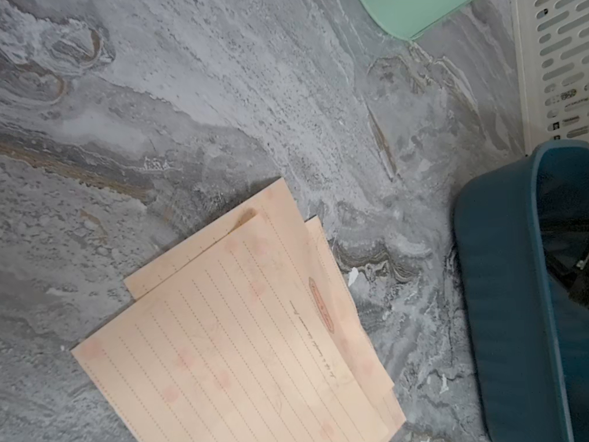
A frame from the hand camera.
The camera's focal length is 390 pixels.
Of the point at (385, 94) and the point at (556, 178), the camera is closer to the point at (385, 94).
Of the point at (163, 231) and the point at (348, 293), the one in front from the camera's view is the point at (163, 231).
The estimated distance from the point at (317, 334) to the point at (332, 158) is 4 in.
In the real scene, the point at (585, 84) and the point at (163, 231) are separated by 16 in, point to point.
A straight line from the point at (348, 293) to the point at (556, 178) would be 9 in long.
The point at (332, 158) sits 10 in from the camera.
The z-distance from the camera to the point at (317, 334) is 9 in.
